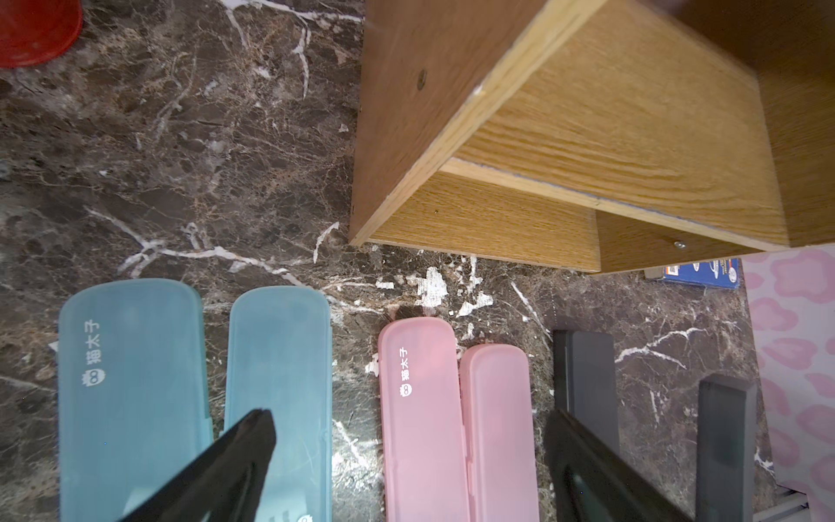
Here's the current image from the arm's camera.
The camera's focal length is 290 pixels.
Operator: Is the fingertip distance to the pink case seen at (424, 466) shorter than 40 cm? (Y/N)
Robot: Y
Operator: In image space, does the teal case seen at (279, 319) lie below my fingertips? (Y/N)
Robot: N
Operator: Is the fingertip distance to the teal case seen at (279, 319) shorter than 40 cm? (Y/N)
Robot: Y
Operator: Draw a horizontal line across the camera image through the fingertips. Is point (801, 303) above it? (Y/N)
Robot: Y
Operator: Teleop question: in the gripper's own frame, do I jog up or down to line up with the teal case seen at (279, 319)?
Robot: down
